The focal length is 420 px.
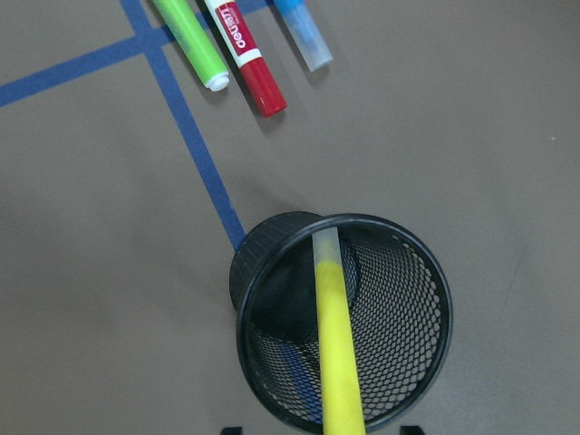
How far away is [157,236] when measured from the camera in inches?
9.48

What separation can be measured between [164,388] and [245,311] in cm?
11.8

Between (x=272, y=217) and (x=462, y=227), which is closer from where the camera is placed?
(x=272, y=217)

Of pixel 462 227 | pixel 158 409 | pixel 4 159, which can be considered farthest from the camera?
pixel 462 227

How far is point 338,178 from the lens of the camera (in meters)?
0.260

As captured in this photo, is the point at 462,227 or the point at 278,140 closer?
the point at 278,140

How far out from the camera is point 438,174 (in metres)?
0.274

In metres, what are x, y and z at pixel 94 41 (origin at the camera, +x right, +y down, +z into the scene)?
(-0.106, -0.097, 0.228)

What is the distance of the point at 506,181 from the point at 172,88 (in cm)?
22.3

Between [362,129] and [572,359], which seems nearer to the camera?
[362,129]

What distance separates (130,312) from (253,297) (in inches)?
4.29

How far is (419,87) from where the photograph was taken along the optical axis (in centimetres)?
26.8

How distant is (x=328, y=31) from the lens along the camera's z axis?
254 mm

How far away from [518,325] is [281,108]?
0.728ft

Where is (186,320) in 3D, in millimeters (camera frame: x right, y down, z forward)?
(-61, 60, 247)

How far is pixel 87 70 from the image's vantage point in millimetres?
228

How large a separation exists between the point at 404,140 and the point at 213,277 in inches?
5.77

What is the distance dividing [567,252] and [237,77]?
25.7cm

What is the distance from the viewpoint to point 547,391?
30.3cm

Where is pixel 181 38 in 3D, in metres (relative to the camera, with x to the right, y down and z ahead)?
(-0.059, -0.099, 0.229)

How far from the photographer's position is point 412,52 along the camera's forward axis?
0.265 meters

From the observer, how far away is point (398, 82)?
0.265 metres

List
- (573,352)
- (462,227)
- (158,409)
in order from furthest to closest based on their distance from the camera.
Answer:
1. (573,352)
2. (462,227)
3. (158,409)
